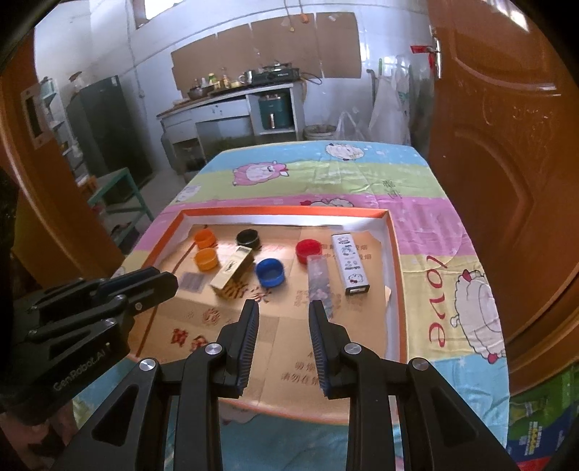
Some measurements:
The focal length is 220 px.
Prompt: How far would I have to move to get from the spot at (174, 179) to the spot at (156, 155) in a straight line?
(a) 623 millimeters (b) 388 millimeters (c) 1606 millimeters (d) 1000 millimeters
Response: (a) 623 millimeters

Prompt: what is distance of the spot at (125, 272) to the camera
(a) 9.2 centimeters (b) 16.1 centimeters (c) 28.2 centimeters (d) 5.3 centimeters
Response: (c) 28.2 centimeters

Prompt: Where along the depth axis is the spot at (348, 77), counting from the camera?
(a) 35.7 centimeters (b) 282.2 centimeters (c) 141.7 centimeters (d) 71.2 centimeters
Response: (c) 141.7 centimeters

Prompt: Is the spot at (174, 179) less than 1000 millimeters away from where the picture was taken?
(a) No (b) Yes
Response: (a) No

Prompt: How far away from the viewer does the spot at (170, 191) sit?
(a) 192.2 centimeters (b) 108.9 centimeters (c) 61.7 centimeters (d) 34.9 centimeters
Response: (a) 192.2 centimeters

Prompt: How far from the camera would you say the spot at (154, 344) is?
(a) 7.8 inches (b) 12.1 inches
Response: (a) 7.8 inches

